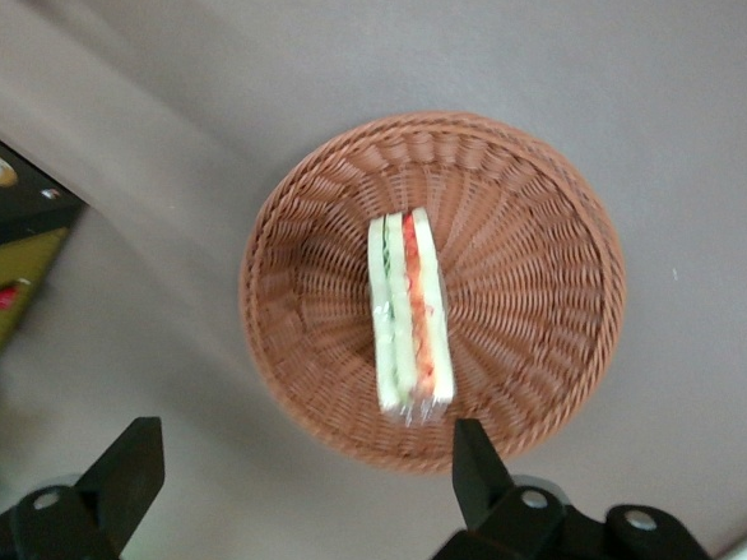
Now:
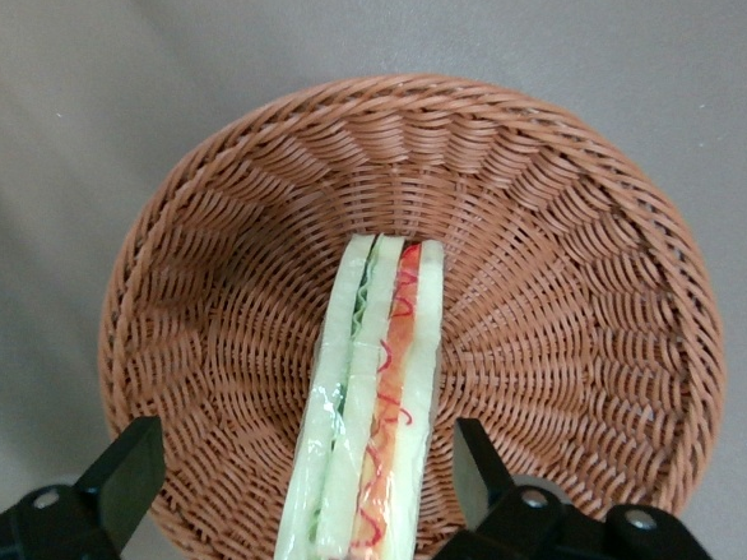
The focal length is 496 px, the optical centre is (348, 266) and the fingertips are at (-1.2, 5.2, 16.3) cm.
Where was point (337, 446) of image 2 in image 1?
[396, 335]
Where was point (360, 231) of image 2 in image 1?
[374, 217]
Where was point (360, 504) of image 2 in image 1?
[416, 360]
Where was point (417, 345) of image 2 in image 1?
[424, 269]
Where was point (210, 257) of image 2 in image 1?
[290, 261]
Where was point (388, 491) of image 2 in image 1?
[429, 349]
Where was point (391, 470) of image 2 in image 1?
[428, 338]
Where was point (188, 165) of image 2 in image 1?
[265, 211]
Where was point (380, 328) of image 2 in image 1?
[401, 267]
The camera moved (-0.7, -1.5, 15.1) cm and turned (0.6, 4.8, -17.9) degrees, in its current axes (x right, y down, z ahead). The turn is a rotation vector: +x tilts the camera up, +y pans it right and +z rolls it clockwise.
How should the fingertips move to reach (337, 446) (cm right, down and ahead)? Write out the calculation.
Same point in image 1: (396, 335)
Lens distortion: small
With the camera's turn undone = (396, 335) rotated by (-0.6, -4.8, 17.9) degrees = (331, 345)
Shift in y = 345 - 446 = -101 px
Pixels from centre = 345 - 266 = 79 px
Depth = (focal length * move down - pixels from centre * move ahead) / shift = (496 * (-1.5) - 79 * 15.1) / (-101) = (-744 - 1192.9) / (-101) = -1936.9 / (-101) = 19.2 cm
Right of the camera = (x - centre x) * depth / focal length = (337 - 348) * 19.2 / 496 = -0.4 cm
Down from the camera = (y - centre y) * depth / focal length = (446 - 266) * 19.2 / 496 = 7.0 cm
From the fingertips = (right, down, depth) - fingertips = (-0.4, 7.0, 19.2) - (-1.2, 5.2, 16.3) = (0.8, 1.8, 2.9) cm
If I closed now, would that point be between the fingertips? no
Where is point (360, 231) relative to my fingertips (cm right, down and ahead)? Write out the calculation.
Same point in image 1: (374, 217)
Lens distortion: small, but the shift is too small to rely on once the turn is undone
Estimated depth ≈ 25.9 cm
Right of the camera = (x - centre x) * depth / focal length = (360 - 348) * 25.9 / 496 = 0.6 cm
Down from the camera = (y - centre y) * depth / focal length = (231 - 266) * 25.9 / 496 = -1.8 cm
From the fingertips = (right, down, depth) - fingertips = (0.6, -1.8, 25.9) - (-1.2, 5.2, 16.3) = (1.8, -7.0, 9.6) cm
If I closed now, would that point be between the fingertips? no
